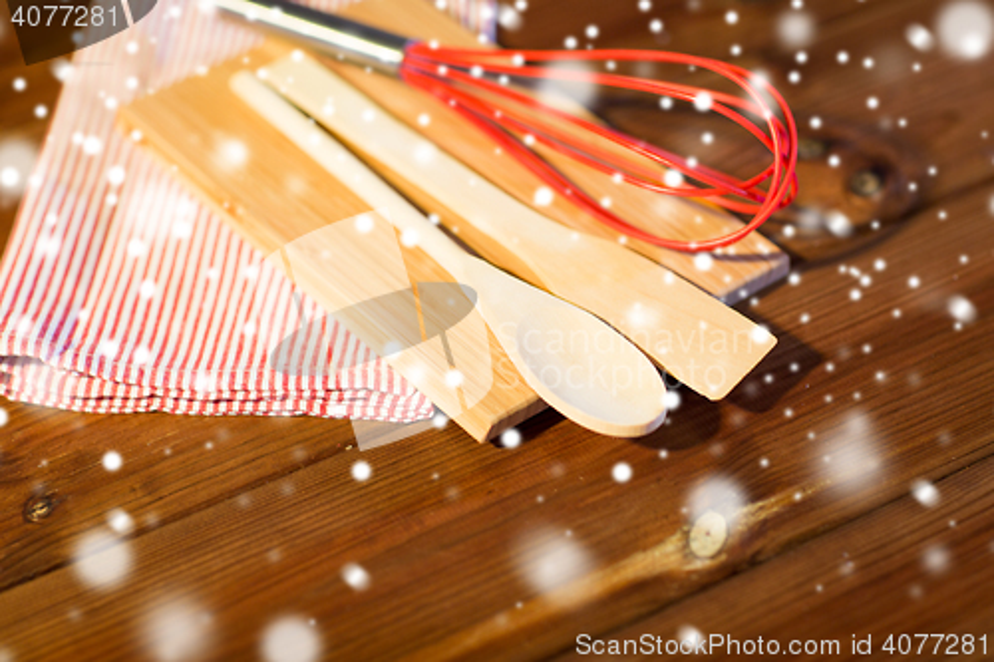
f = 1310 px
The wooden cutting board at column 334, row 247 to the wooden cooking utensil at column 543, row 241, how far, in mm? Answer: 98
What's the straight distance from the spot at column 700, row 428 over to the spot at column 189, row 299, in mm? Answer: 244
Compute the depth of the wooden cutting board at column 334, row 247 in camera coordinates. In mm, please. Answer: 617
